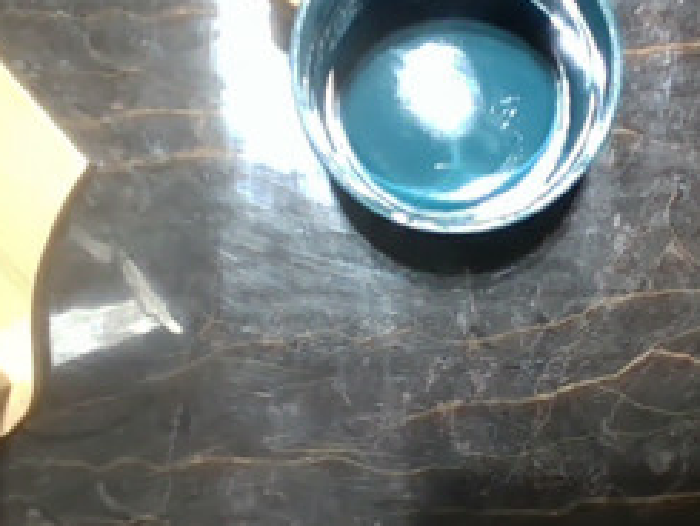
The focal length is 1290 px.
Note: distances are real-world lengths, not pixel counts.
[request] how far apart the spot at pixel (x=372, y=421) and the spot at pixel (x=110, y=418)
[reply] 8.6 cm.
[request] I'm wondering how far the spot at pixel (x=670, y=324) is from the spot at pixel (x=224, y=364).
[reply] 14.7 cm.
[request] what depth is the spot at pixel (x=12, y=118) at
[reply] 42.4 cm.
